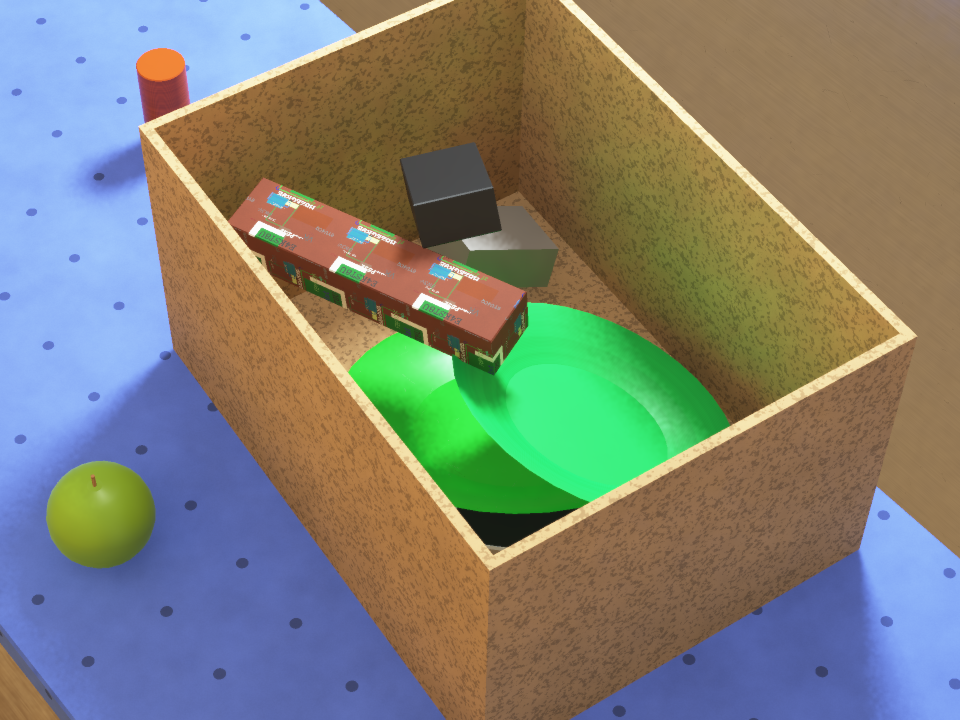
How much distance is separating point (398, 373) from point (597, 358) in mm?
148

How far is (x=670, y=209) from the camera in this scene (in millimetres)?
1396

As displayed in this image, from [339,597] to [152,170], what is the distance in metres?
0.30

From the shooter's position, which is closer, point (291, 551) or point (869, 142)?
point (291, 551)

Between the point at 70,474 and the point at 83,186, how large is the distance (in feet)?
1.05

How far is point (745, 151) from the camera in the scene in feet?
6.02

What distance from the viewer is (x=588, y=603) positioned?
1.21 meters

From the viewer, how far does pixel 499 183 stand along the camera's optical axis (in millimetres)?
1570

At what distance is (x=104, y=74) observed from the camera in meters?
1.67

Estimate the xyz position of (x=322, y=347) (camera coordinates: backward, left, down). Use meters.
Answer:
(-1.209, 0.091, -0.007)

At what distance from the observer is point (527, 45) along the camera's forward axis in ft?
4.83

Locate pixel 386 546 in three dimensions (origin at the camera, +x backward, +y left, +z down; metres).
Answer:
(-1.254, 0.056, 0.112)

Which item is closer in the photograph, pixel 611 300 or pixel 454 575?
pixel 454 575

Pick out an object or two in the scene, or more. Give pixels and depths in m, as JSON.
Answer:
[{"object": "plate", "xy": [588, 402], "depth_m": 1.360}]

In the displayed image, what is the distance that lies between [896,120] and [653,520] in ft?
1.93

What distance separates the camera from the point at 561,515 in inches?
54.75

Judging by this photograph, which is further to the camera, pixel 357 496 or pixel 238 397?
pixel 238 397

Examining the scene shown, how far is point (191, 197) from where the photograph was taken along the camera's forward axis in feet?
4.23
